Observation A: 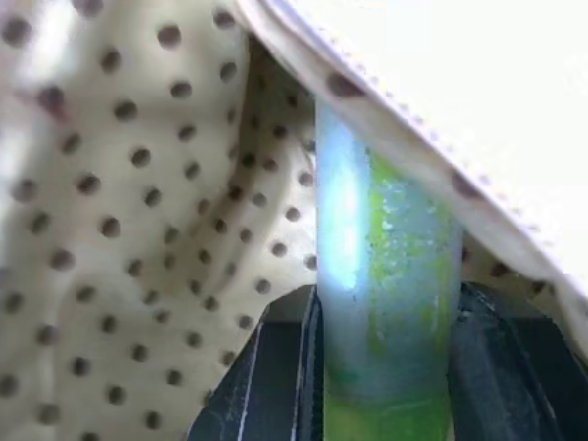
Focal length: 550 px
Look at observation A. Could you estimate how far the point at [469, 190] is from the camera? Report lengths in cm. roughly 6 cm
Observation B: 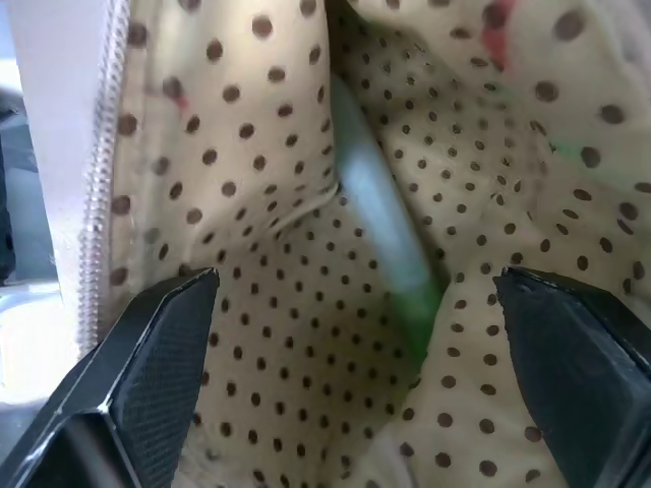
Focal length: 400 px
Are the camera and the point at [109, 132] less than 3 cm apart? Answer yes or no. no
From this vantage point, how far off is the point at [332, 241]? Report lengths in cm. roughly 16 cm
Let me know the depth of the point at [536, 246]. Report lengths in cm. roughly 12 cm
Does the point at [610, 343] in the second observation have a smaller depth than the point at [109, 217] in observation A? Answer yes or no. yes
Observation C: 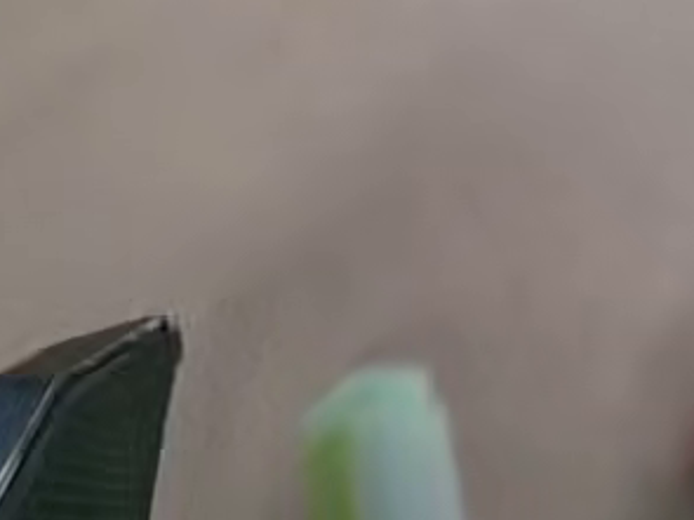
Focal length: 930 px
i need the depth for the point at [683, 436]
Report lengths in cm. roughly 14 cm
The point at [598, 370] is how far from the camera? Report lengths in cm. roughly 15 cm
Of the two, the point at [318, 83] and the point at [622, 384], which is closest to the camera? the point at [622, 384]
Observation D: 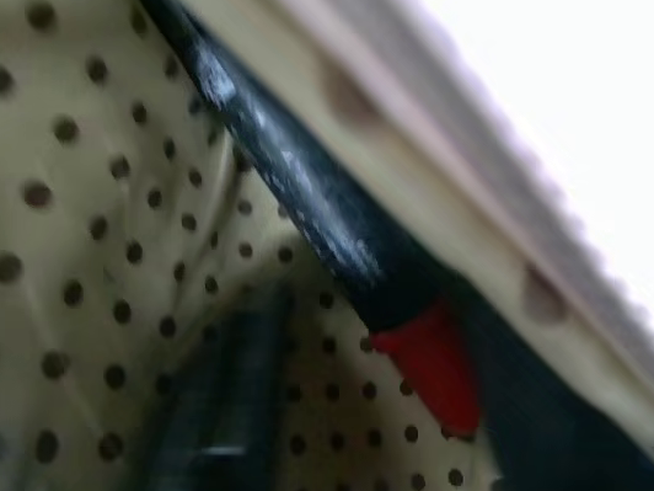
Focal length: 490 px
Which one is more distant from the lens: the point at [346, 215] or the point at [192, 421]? the point at [346, 215]
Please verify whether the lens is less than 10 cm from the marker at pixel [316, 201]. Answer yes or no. yes
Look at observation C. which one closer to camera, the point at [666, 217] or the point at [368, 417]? the point at [368, 417]
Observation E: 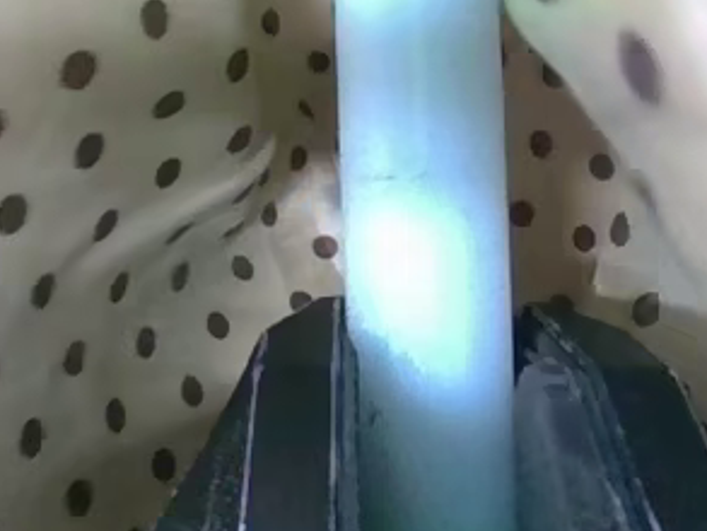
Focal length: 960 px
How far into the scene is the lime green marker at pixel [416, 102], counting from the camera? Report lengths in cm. roughly 8 cm
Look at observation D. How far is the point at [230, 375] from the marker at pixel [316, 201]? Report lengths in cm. roughly 3 cm
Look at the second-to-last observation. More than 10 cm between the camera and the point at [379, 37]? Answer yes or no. no
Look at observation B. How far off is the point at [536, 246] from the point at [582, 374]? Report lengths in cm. roughly 6 cm
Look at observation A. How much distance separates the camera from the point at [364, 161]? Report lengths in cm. roughly 8 cm
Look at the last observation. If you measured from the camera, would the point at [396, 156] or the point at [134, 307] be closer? the point at [396, 156]
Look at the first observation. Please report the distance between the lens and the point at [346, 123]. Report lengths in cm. roughly 7 cm
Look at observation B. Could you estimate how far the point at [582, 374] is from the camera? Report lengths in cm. roughly 7 cm
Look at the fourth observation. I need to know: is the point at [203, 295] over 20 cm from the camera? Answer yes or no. no
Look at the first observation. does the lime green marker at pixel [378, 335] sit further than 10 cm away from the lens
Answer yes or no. no
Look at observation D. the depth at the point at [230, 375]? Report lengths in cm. roughly 7 cm
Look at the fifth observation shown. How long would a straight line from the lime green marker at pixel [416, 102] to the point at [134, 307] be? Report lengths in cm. roughly 4 cm
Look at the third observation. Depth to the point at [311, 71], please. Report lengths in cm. roughly 17 cm
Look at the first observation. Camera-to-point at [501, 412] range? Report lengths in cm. roughly 6 cm
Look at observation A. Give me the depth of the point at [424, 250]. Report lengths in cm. roughly 8 cm
